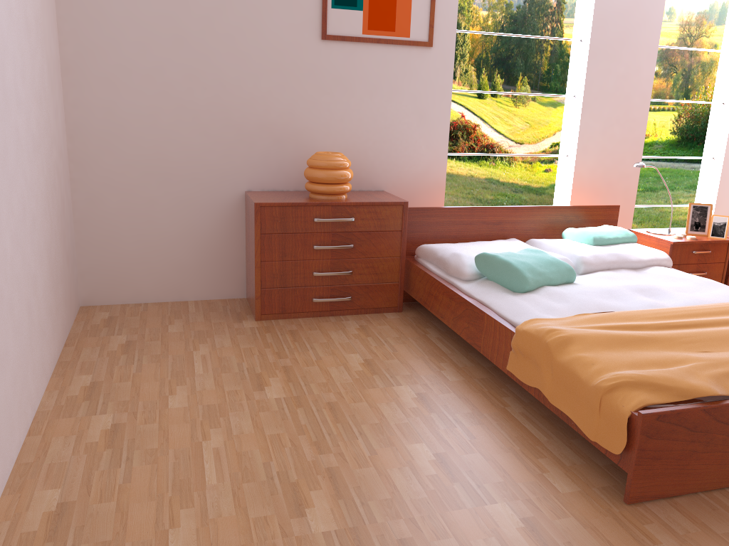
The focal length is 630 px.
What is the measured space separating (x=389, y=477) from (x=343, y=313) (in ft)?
5.03

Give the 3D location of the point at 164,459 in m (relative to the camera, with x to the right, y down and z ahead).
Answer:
(-0.63, 0.59, 2.00)

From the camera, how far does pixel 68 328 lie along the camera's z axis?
3.01 meters

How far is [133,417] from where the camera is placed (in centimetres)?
225

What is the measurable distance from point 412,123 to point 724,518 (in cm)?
256

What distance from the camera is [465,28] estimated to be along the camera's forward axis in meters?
5.75

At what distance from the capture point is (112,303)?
3.45 metres

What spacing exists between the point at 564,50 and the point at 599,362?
467cm

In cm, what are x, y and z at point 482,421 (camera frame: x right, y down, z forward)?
(43, 55, 232)

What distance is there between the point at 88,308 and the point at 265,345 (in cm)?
111

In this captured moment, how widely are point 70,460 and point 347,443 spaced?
87 cm

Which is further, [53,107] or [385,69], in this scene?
[385,69]

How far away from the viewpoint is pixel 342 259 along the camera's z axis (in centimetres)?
334

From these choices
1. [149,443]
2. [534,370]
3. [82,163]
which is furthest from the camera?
[82,163]

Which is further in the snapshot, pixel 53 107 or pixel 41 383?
pixel 53 107

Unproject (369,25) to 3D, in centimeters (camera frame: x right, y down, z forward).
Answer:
(3, -135, 346)

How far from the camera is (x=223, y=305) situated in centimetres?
351

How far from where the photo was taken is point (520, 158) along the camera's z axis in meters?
6.16

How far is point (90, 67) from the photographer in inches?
123

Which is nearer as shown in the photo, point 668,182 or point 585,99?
point 585,99

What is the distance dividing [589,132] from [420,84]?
1201 mm

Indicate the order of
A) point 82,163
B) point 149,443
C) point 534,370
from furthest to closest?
point 82,163, point 534,370, point 149,443

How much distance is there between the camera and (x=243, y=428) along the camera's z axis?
86.8 inches
